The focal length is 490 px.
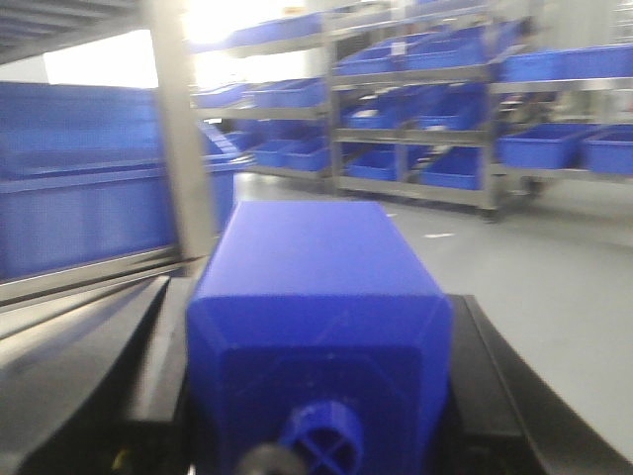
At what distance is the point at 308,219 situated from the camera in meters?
0.120

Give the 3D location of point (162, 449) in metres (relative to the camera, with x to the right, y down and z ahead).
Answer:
(-0.021, 0.035, 0.075)

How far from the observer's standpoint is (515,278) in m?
2.991

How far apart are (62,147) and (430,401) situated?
4.203 feet

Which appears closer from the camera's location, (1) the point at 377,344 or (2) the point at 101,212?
(1) the point at 377,344

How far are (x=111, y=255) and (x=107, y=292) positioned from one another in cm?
9.5

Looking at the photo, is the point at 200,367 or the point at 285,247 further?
the point at 285,247

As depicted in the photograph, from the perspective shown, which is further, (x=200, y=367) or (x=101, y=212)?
(x=101, y=212)

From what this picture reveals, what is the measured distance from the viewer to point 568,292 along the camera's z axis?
2.798m

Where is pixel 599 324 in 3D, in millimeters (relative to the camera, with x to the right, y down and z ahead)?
(1476, 536, 2482)

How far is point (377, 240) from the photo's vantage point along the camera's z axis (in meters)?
0.104

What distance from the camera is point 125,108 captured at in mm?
1242

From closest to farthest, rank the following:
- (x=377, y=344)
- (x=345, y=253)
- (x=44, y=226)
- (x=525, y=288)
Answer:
(x=377, y=344) < (x=345, y=253) < (x=44, y=226) < (x=525, y=288)

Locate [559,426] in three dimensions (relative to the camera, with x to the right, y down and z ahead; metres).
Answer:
(0.036, 0.030, 0.071)

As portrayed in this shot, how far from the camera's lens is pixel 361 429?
0.255ft

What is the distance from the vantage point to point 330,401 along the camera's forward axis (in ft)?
0.251

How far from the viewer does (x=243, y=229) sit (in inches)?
4.41

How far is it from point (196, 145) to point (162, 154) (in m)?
0.064

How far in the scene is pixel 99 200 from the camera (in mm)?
800

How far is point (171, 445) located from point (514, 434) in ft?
0.164

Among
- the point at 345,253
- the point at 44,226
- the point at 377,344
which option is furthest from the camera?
the point at 44,226

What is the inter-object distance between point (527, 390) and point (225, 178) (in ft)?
2.745

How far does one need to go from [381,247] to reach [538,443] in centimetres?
4.4
